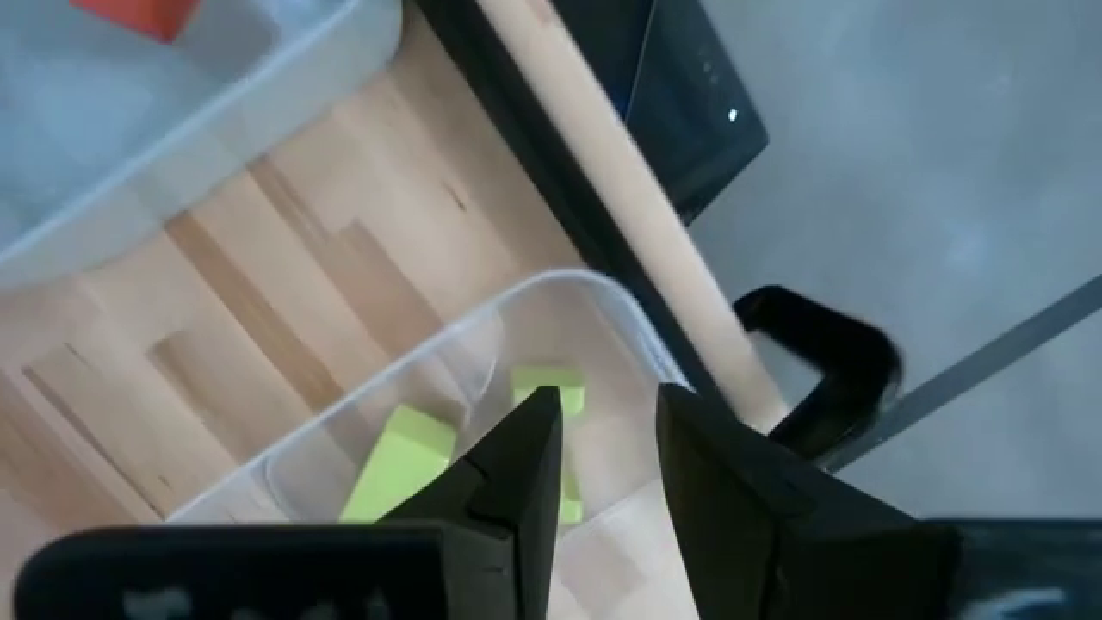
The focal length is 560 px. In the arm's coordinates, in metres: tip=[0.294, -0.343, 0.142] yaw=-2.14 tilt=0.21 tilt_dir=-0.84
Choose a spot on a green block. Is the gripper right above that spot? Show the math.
Green block: at (410, 455)
Spot straight below the gripper: (567, 300)
Gap right in the image ≈ -0.067 m
Gap up in the image ≈ -0.060 m
Image right, in the arm's axes = (cos(yaw), sin(yaw)) = (cos(-2.14), sin(-2.14)) = (-0.539, -0.842)
Image up, in the arm's axes = (-sin(yaw), cos(yaw)) = (0.842, -0.539)
Move = gap right × image right + gap up × image up = -0.067 × (-0.539, -0.842) + (-0.060) × (0.842, -0.539) = (-0.014, 0.089) m
Goal = tip + move = (0.294, -0.343) + (-0.014, 0.089) = (0.280, -0.254) m
Distance to move = √((-0.014)² + 0.089²) = 0.090 m
Lined up (within 0.02 m)? 0.090 ≥ 0.02, so no
